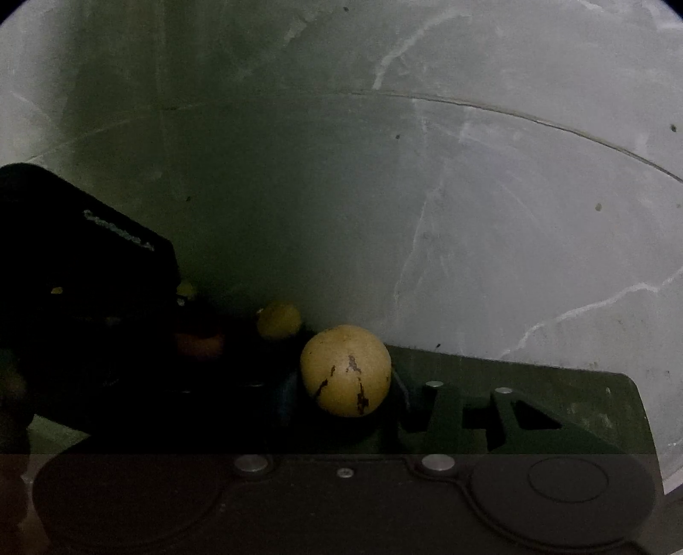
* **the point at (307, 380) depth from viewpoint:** 13.2 cm
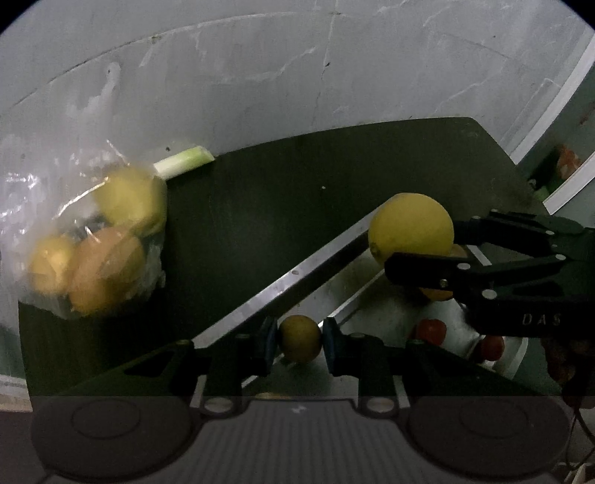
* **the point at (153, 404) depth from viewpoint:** 5.3 cm
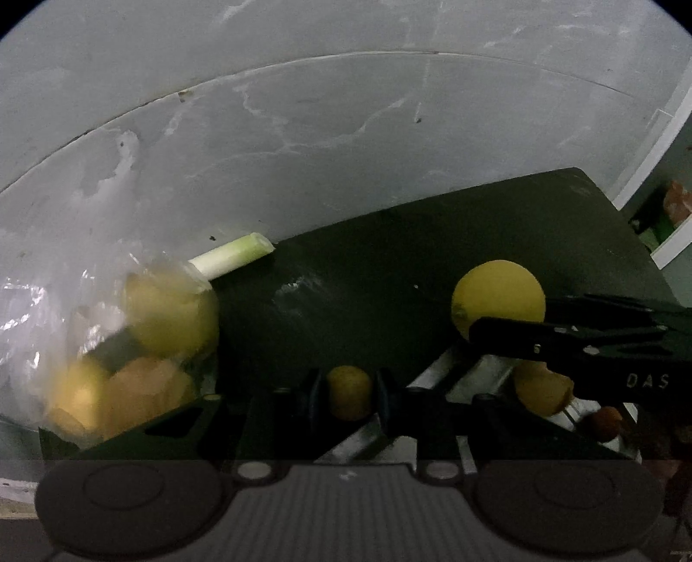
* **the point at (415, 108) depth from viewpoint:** 19.0 cm
